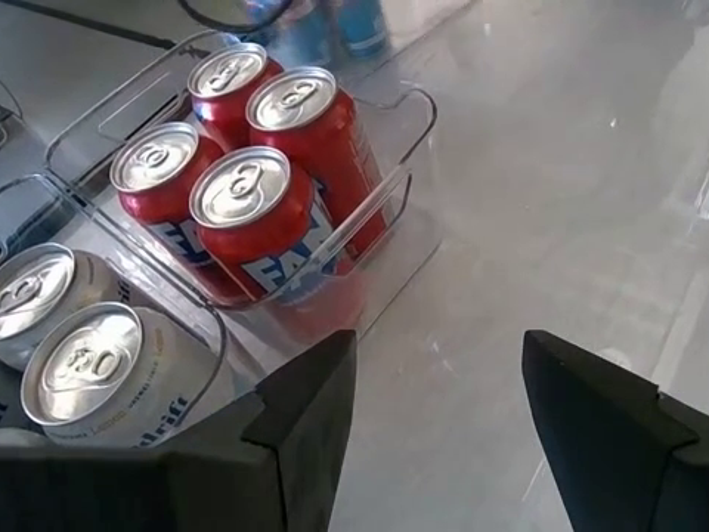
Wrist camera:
Q1. What is the current distance between the fingertips and the silver can at (120, 371) (centimetres)? Roughly is fine. Number only.
A1. 15

